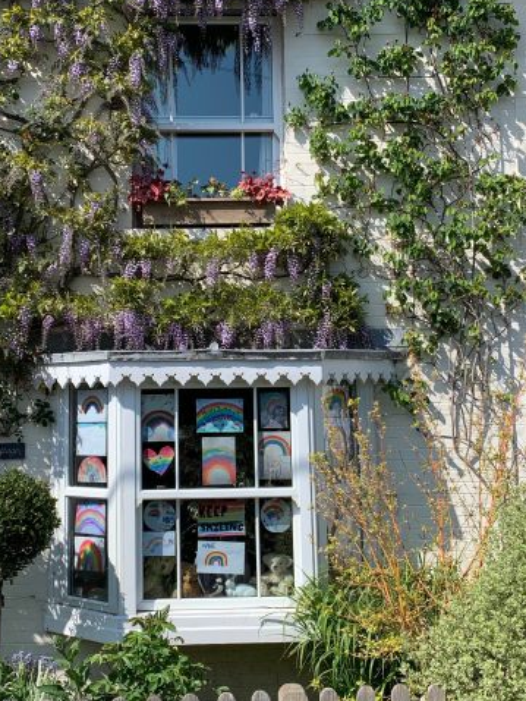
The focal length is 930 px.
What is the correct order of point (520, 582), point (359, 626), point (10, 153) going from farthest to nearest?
point (10, 153), point (359, 626), point (520, 582)

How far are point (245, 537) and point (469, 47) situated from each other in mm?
4656

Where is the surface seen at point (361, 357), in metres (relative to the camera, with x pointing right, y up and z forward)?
(0.79, -0.05, 7.62)

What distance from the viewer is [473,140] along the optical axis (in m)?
8.36

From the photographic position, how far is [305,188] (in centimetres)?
819

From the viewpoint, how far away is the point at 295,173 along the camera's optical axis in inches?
323

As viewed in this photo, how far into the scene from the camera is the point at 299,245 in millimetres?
7723

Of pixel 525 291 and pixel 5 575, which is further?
pixel 525 291

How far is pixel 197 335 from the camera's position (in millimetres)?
7425

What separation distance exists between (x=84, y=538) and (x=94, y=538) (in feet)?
0.42

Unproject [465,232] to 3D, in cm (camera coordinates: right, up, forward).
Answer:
(172, 101, 806)

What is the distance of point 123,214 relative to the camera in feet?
26.2

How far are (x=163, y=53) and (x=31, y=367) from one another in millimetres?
2983

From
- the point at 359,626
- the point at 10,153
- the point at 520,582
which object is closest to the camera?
the point at 520,582

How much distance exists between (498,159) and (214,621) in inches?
183

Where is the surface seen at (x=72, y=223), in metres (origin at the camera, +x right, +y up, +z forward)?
(-1.57, 1.04, 7.61)

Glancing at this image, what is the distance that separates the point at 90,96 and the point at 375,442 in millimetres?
3839

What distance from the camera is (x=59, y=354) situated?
746cm

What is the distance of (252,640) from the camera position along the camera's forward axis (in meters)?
6.84

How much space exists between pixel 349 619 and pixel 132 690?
2031 millimetres

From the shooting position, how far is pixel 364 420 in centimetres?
780

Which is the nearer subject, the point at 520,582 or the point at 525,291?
the point at 520,582

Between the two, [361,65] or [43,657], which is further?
[361,65]
